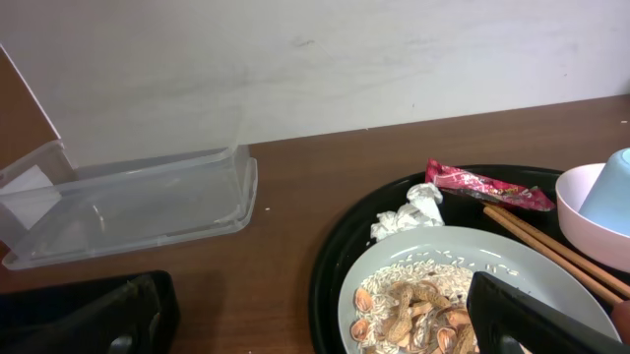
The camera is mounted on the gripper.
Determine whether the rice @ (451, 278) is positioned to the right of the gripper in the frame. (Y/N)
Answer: Y
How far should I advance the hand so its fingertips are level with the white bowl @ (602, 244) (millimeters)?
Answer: 141
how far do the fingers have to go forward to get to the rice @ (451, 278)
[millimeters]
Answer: 137
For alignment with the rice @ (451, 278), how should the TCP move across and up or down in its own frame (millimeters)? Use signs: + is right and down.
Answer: 116, 126
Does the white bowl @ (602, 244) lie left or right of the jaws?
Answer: right
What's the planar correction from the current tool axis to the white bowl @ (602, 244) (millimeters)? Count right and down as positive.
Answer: 237, 93
